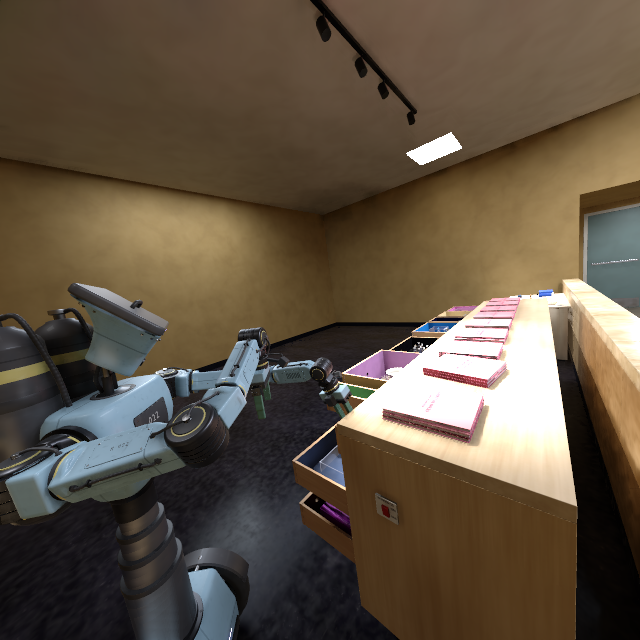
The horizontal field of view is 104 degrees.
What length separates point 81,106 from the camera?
2502 millimetres

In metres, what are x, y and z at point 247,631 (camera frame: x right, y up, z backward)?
(-0.310, -1.331, -1.058)

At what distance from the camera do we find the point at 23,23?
174.7cm

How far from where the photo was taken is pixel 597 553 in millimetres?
1161

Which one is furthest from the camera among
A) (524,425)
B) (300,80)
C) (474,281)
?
(474,281)

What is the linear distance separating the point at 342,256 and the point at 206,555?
714.1 cm

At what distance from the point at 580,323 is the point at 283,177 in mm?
4837

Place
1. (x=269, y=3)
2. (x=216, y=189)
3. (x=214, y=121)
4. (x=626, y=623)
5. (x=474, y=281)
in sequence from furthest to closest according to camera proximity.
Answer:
1. (x=474, y=281)
2. (x=216, y=189)
3. (x=214, y=121)
4. (x=269, y=3)
5. (x=626, y=623)

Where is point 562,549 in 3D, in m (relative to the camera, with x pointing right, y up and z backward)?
(0.472, -0.447, -0.482)

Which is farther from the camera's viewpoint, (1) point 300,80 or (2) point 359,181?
(2) point 359,181

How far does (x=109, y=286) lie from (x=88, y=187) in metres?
1.47

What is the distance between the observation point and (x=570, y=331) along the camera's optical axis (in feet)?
10.84

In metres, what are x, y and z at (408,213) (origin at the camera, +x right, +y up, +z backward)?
(2.139, 2.574, -5.982)

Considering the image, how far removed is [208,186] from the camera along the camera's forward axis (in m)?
4.66

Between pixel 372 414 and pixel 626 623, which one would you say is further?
pixel 626 623

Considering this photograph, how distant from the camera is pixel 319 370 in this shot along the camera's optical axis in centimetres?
86.9

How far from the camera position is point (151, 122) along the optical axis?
2.85 metres

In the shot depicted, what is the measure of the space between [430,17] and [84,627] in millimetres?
4567

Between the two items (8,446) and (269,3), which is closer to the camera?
(8,446)

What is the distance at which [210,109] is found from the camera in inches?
109.23

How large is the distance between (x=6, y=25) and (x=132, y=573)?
11.229ft

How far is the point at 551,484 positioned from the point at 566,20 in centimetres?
401.3

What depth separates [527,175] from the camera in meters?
4.50
